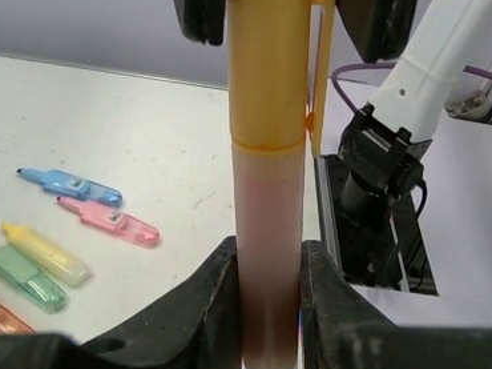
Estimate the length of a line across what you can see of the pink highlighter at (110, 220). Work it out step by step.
Real span ≈ 11.8 cm
Endpoints: (56, 198), (158, 240)
Span in pixels = √((158 − 56)² + (240 − 198)²) = 110 px
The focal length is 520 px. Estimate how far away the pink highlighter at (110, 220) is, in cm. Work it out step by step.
Distance = focal length × real span ÷ span in pixels = 520 × 11.8 ÷ 110 = 55.8 cm
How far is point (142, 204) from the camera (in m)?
0.57
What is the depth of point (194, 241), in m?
0.56
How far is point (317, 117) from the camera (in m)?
0.10
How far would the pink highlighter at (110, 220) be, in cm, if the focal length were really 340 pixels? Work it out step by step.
Distance = focal length × real span ÷ span in pixels = 340 × 11.8 ÷ 110 = 36.5 cm
